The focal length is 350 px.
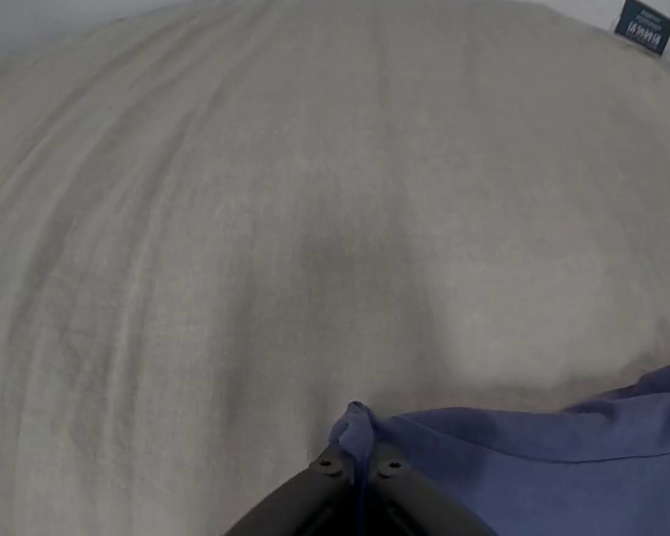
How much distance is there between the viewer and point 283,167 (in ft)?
0.642

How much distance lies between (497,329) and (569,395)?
1.83 inches

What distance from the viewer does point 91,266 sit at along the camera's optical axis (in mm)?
162

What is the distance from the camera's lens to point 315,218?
0.174 metres

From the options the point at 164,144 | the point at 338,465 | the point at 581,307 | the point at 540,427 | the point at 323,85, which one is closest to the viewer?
the point at 338,465

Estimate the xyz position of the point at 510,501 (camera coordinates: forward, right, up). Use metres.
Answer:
(0.102, 0.067, -0.090)

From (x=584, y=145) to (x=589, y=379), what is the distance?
0.643ft

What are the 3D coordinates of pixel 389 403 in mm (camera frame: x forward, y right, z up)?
(126, 21, -52)

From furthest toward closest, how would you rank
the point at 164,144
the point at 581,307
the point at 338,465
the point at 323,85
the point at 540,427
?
1. the point at 323,85
2. the point at 164,144
3. the point at 581,307
4. the point at 540,427
5. the point at 338,465

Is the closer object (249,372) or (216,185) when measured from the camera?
(249,372)

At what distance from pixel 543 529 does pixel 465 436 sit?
0.054 m

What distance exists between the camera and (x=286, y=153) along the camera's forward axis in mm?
203

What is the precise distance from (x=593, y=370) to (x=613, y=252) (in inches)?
3.24

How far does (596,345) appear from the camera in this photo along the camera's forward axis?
135 millimetres

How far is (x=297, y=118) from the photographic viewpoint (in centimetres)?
22.3

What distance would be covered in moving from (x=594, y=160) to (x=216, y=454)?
30.4 centimetres

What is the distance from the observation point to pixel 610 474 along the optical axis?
101 millimetres

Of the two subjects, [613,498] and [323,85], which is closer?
[613,498]

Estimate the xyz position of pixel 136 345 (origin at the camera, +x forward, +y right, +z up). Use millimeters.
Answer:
(140, -91, -33)

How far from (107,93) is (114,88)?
0.036 feet

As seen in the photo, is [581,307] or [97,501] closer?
[97,501]

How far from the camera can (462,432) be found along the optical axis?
117 mm

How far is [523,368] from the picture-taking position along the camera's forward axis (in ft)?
0.433
